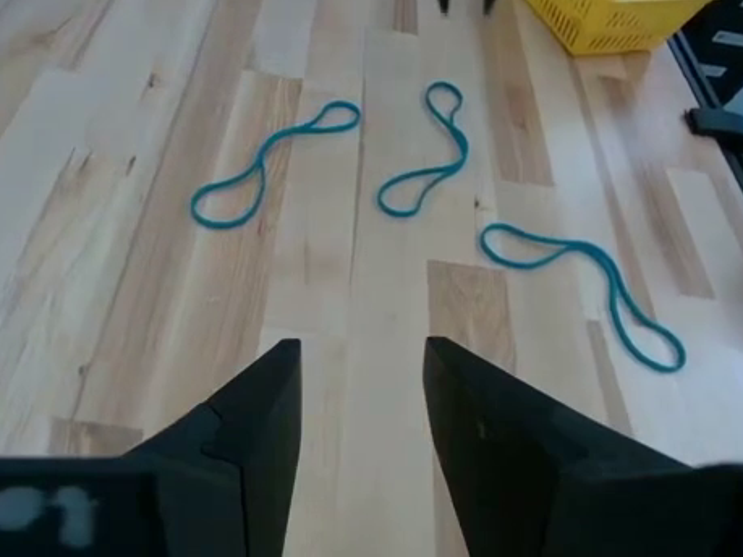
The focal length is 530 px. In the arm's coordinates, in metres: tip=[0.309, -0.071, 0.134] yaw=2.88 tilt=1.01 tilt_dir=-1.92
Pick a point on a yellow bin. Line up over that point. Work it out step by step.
Yellow bin: pixel (602, 23)
Where the gripper would land: (297, 517)
Error right in the image ≈ 0.223 m
Error up in the image ≈ 0.353 m
Image right, in the arm's axes = (cos(yaw), sin(yaw)) = (cos(2.88), sin(2.88)) = (-0.966, 0.259)
Image up, in the arm's axes = (-sin(yaw), cos(yaw)) = (-0.259, -0.966)
Move = error right · image right + error up · image up = 0.223 · (-0.966, 0.259) + 0.353 · (-0.259, -0.966) = (-0.307, -0.283) m
New position = tip + move = (0.309, -0.071) + (-0.307, -0.283) = (0.002, -0.354) m
Length of the move = √((-0.307)² + (-0.283)²) = 0.418 m
Lined up before moving (within 0.02 m)? 0.418 ≥ 0.02, so no
